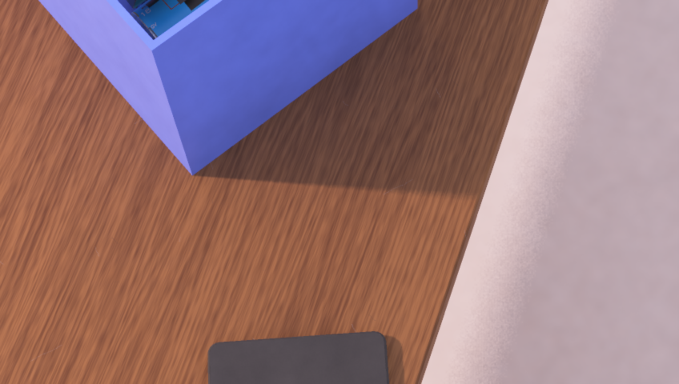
The spot at column 196, row 103 has a depth from the camera of 1.32 m.
In camera coordinates, the spot at column 195, row 68 has a depth of 1.27 m.
Seen from the camera, the spot at column 308, row 185 lies at a depth of 1.40 m.
In camera coordinates, the spot at column 241, row 50 has a depth of 1.30 m.
The range from the camera to the spot at column 430, row 60 is 1.44 m.
The depth of the spot at column 381, row 34 is 1.45 m.
